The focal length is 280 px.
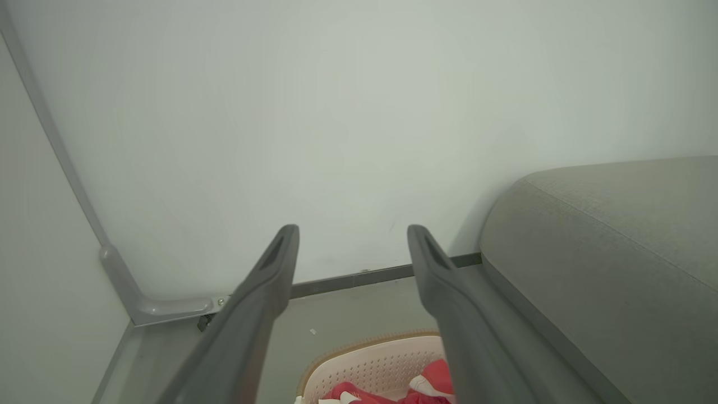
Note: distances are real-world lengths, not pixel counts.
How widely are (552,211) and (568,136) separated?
0.950 ft

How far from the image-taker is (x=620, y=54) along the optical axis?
62.8 centimetres

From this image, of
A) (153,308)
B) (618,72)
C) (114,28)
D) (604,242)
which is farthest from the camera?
(618,72)

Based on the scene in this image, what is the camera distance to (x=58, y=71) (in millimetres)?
382

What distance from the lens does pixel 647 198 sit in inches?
19.42

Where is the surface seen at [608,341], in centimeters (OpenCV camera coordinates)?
(42.9, 25.2, 45.1)

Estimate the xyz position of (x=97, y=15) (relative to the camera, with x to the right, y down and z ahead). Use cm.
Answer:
(-37.6, -26.0, 36.9)

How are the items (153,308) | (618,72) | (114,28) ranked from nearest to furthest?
(114,28)
(153,308)
(618,72)

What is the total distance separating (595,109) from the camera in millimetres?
689

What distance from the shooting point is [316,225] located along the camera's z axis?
64.3 centimetres

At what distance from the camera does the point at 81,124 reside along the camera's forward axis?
422mm

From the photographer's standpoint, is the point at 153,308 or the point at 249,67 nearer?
the point at 249,67

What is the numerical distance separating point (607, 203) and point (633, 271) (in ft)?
0.445

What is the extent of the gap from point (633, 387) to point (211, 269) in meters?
0.817

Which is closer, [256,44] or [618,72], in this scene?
[256,44]

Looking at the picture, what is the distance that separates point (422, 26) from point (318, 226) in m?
0.462

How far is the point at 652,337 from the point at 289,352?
0.644 metres

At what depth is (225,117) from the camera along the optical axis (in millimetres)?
484

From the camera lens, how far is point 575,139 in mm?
722

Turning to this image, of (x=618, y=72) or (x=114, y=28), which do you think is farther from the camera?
(x=618, y=72)

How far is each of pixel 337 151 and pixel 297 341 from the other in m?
0.434

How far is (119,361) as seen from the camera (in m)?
0.505

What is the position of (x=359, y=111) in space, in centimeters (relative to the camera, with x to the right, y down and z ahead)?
(0.1, -16.4, 54.3)
